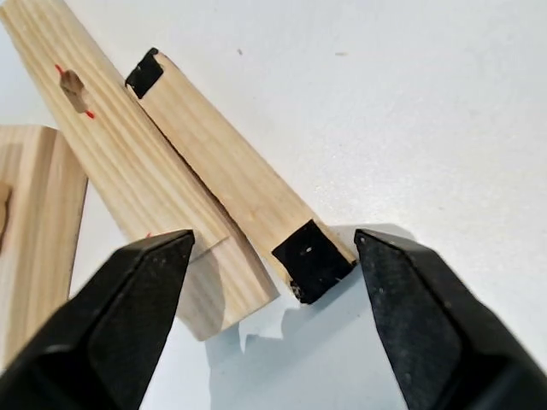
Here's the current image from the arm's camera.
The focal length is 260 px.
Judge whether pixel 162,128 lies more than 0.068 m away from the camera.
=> Yes
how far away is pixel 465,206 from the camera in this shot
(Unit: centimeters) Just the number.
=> 9.6
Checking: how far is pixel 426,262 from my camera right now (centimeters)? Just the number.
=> 6.6
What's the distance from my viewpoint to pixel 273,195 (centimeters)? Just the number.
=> 10.8
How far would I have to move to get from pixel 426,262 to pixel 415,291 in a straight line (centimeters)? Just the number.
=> 0.8
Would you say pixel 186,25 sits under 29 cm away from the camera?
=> Yes
